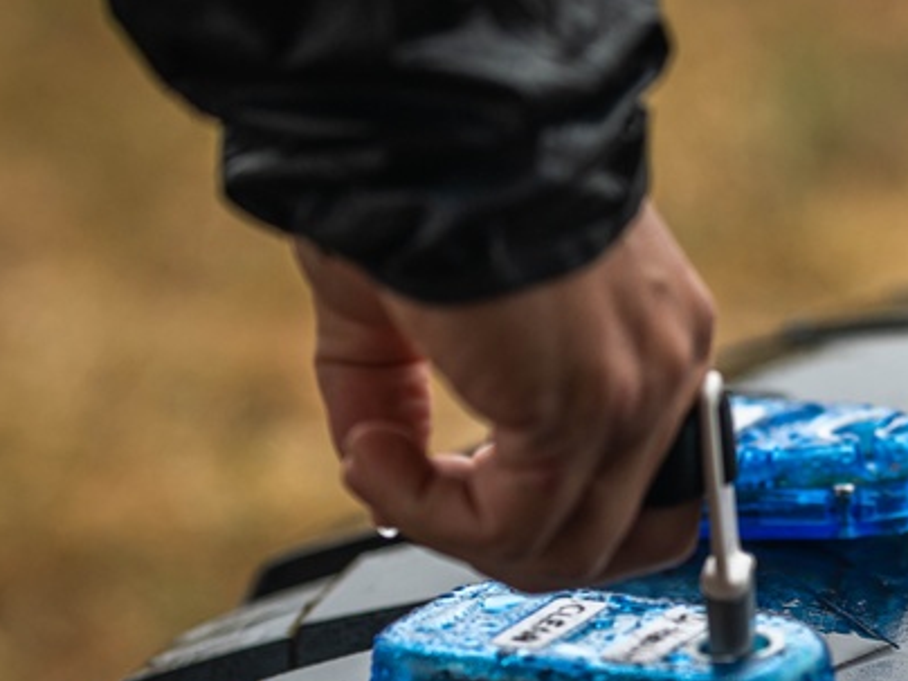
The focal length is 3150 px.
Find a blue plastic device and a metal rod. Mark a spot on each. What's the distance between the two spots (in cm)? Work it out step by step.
Blue plastic device: pixel (605, 679), depth ≈ 77.3 cm
Metal rod: pixel (722, 538), depth ≈ 76.7 cm
Difference in the image plane ≈ 4.5 cm
Depth difference = 77.3 - 76.7 = 0.6 cm
Distance = √(difference in the image plane² + depth difference²) = √(4.5² + 0.6²) = 4.5 cm
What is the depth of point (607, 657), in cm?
77.9
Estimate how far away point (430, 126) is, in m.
0.700
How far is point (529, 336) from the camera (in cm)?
71.8
